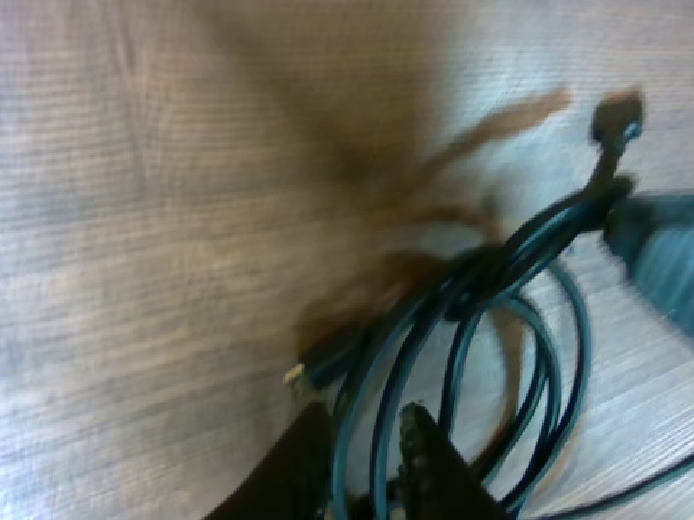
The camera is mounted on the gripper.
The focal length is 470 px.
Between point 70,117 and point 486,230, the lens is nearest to point 70,117.
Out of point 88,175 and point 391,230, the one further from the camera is point 391,230.
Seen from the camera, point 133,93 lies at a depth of 11.0 cm.
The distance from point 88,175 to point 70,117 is 1.3 cm.
